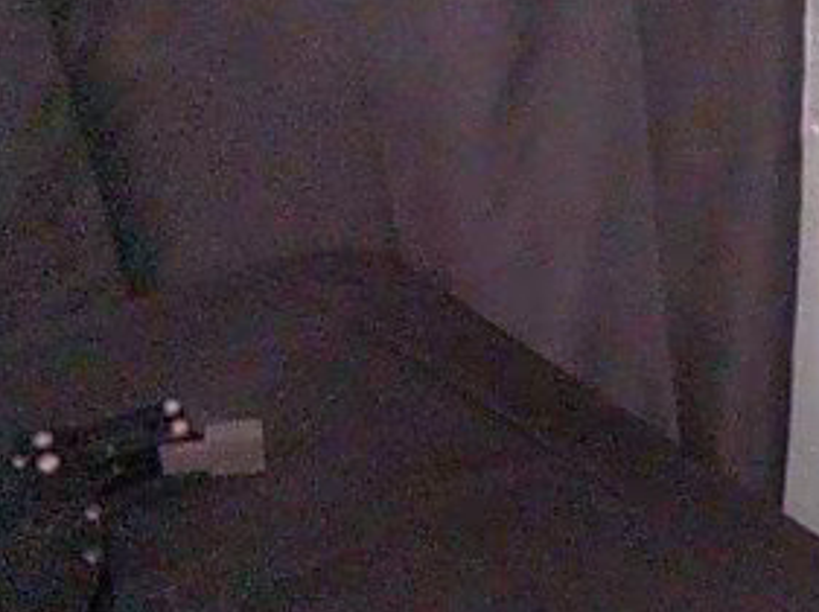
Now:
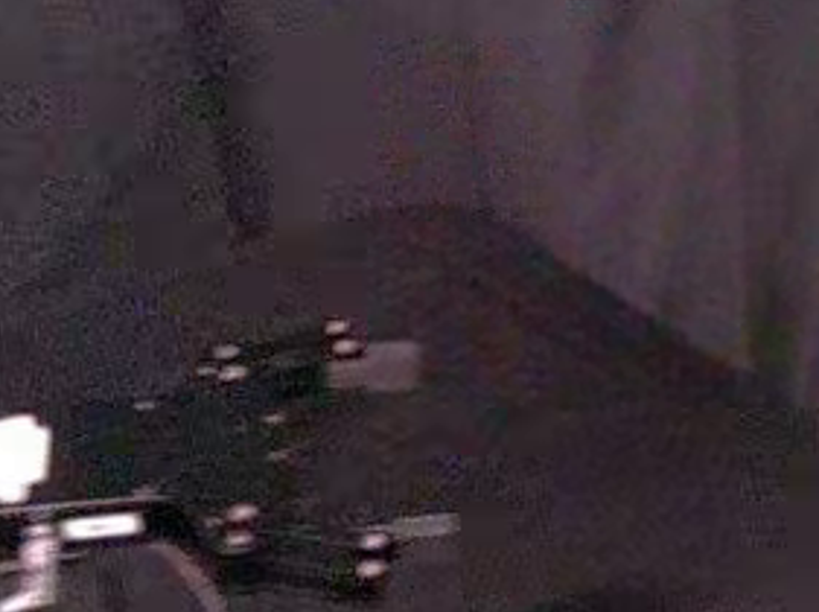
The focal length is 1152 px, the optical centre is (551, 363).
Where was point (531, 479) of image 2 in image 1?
[419, 550]
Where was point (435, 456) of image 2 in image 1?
[317, 526]
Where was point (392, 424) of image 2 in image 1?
[273, 491]
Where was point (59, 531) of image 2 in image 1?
out of view
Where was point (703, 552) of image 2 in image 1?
out of view
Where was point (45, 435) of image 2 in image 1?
out of view
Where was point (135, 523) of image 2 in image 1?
out of view
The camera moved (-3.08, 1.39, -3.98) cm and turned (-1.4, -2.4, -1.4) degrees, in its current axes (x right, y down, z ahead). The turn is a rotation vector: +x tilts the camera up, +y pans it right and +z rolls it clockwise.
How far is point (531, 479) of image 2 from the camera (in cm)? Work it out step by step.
Match in image 1: (419, 550)
Lens distortion: small
With the camera's turn undone = (419, 550) rotated by (1.4, 2.4, 1.4) degrees = (464, 518)
Disparity in x = 464 - 531 = -67 px
Pixels from centre = 464 - 551 = -87 px
Depth = (focal length * move right - pixels from centre * move ahead) / disparity = (1152 * (-3.08) - (-87) * (-3.98)) / (-67) = (-3548.16 - 346.26) / (-67) = -3894.42 / (-67) = 58.1 cm
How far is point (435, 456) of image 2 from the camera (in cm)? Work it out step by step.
Match in image 1: (317, 526)
Lens distortion: small
With the camera's turn undone = (317, 526) rotated by (1.4, 2.4, 1.4) degrees = (364, 491)
Disparity in x = 364 - 435 = -71 px
Pixels from centre = 364 - 551 = -187 px
Depth = (focal length * move right - pixels from centre * move ahead) / disparity = (1152 * (-3.08) - (-187) * (-3.98)) / (-71) = (-3548.16 - 744.26) / (-71) = -4292.42 / (-71) = 60.5 cm
